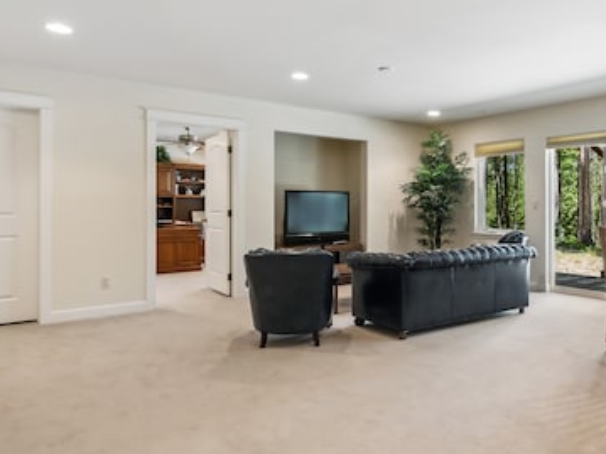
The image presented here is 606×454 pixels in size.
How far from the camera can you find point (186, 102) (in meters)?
5.84

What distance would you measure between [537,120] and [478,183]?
1365 mm

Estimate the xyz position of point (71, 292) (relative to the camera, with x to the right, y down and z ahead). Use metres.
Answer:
(-2.15, 0.61, 5.35)

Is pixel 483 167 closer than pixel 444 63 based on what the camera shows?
No

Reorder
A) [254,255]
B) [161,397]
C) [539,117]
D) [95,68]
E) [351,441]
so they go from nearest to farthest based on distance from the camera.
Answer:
[351,441] → [161,397] → [254,255] → [95,68] → [539,117]

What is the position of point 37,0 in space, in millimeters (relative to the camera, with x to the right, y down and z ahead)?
(-1625, -1428, 3447)

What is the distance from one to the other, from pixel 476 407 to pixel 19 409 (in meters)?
2.51

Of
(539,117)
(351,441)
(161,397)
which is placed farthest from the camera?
(539,117)

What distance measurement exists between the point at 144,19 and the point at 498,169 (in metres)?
5.19

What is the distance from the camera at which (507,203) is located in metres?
6.94

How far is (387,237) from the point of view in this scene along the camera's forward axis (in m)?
7.59

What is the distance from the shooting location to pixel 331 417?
274 centimetres

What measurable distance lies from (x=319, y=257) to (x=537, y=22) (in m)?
2.36

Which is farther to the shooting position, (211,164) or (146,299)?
(211,164)

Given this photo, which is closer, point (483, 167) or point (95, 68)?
point (95, 68)

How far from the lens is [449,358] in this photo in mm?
3621

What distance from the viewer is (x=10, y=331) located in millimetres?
4966

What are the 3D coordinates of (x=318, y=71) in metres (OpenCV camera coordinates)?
(0.17, -1.50, 4.87)

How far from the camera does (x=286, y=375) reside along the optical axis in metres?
3.45

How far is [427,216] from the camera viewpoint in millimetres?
7392

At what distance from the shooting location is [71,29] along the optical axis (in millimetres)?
3974

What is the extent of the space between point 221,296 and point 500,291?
11.1ft

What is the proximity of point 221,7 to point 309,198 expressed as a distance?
13.7 ft
